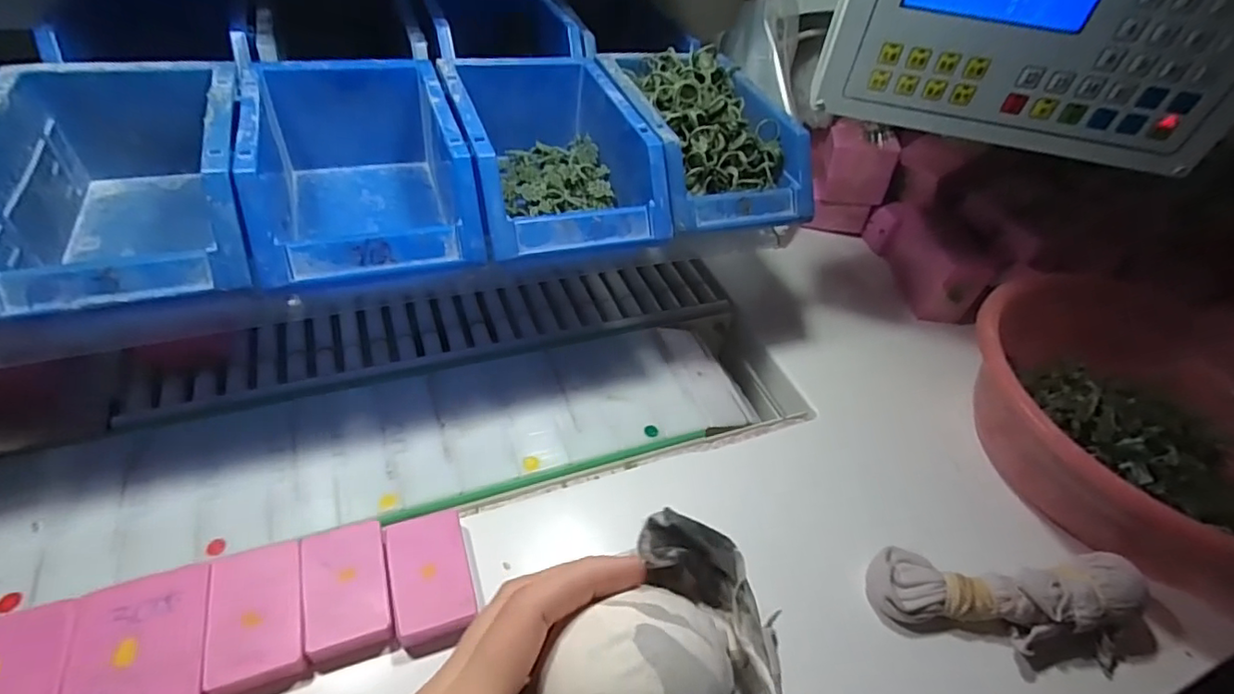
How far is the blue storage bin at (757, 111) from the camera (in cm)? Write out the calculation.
Edges: (599, 56), (812, 216)
Real span ≈ 20.8 cm
Span in pixels = √((812 − 599)² + (216 − 56)²) = 266 px
Focal length ≈ 580 px
Depth = focal length × real span / span in pixels = 580 × 20.8 / 266 = 45.4 cm
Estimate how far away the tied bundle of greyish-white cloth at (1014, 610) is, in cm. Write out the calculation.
Edges: (865, 579), (1140, 617)
Real span ≈ 17.4 cm
Span in pixels = √((1140 − 865)² + (617 − 579)²) = 278 px
Depth = focal length × real span / span in pixels = 580 × 17.4 / 278 = 36.3 cm
